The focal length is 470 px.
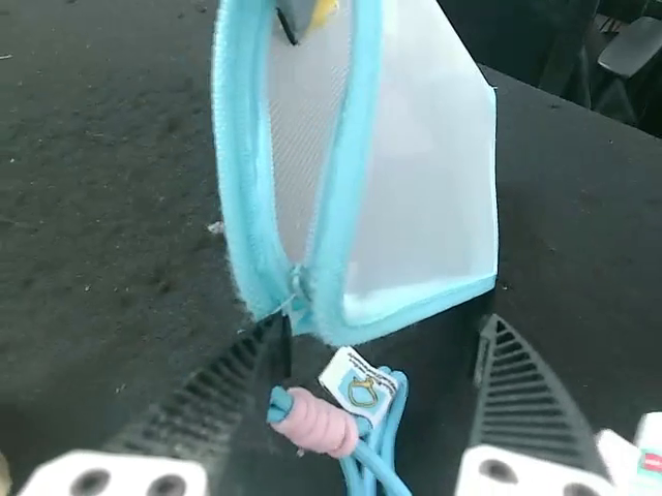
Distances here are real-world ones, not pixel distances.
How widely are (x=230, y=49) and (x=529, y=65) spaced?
663 mm

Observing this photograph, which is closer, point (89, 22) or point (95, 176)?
point (95, 176)

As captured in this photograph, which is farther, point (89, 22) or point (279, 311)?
point (89, 22)

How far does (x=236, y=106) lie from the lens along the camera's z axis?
0.116 meters

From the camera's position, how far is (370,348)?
0.767 ft

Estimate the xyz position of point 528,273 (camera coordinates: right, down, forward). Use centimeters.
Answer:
(11.2, 1.5, 27.8)

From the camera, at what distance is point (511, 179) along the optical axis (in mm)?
331

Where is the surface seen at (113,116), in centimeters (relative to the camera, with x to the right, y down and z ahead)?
(-16.7, -9.7, 34.4)

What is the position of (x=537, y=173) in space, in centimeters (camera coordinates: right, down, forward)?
(14.2, -5.4, 33.8)

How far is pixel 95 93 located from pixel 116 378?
0.245m

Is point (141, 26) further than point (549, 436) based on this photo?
Yes

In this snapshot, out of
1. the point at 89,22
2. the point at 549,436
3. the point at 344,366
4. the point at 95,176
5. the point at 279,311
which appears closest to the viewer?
the point at 549,436

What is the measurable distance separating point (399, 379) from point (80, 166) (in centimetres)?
24.7

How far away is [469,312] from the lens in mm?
252

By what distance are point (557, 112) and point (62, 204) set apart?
1.230 feet

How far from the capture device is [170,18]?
45.1cm

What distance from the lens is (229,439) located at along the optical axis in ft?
0.284

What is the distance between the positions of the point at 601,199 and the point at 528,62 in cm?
42.2

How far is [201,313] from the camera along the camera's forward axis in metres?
0.244

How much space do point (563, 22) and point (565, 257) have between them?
1.524 ft

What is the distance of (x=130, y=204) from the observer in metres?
0.290

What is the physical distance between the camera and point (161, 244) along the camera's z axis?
271 millimetres

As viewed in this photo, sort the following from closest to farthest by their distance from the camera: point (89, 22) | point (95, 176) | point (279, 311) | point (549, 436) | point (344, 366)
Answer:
point (549, 436), point (279, 311), point (344, 366), point (95, 176), point (89, 22)
